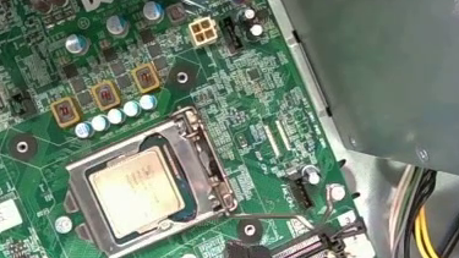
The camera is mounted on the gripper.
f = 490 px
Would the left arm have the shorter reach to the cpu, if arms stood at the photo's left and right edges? Yes.
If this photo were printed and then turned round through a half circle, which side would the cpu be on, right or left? Right.
